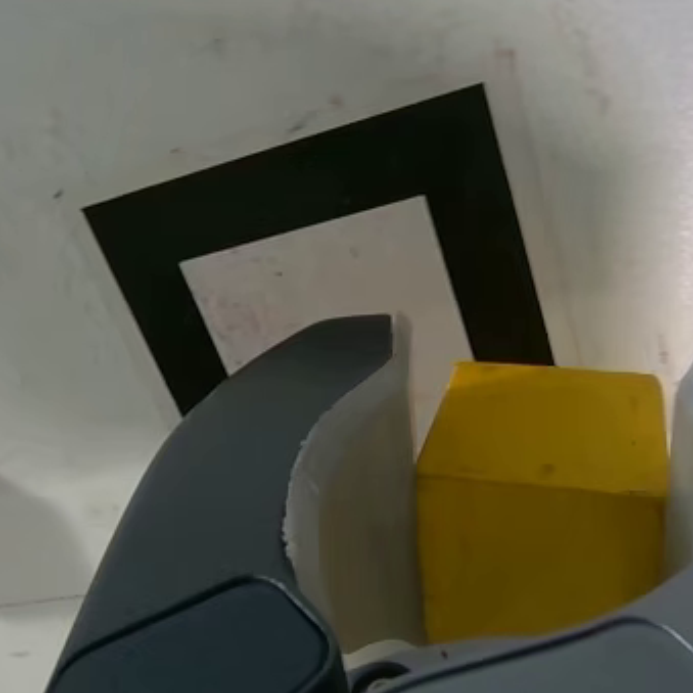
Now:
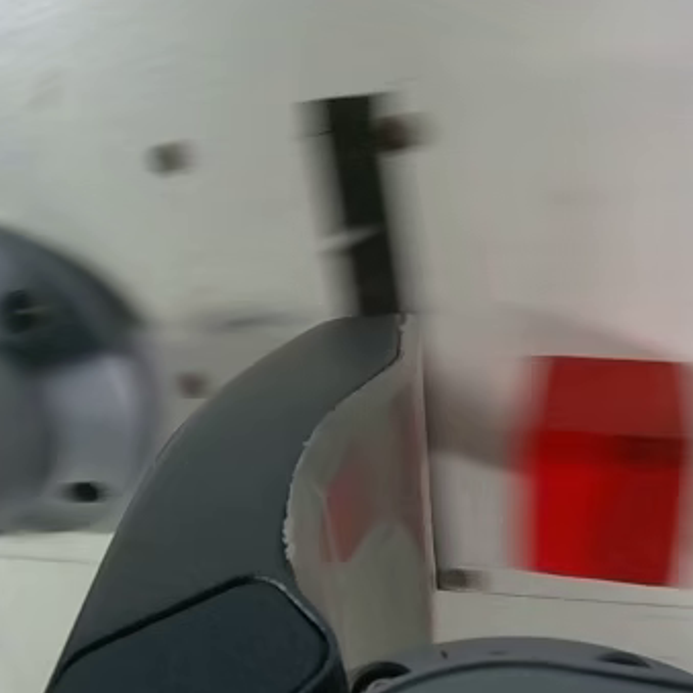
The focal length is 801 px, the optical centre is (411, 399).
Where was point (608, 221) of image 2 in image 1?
out of view
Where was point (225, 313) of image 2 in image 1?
out of view
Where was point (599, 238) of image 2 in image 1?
out of view
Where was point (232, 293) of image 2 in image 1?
out of view
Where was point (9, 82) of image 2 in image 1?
out of view
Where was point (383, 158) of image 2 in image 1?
out of view
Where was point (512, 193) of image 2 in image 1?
out of view
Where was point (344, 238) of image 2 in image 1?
out of view
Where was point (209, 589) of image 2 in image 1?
on the gripper
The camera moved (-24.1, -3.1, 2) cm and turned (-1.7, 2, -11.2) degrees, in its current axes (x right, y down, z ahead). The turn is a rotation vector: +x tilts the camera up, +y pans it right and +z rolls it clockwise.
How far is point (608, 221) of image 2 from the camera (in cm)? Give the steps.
Match in image 1: out of view, so can't triangulate
Estimated depth ≈ 19.1 cm
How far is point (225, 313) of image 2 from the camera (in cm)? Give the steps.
Match in image 1: out of view, so can't triangulate
Estimated depth ≈ 22.8 cm
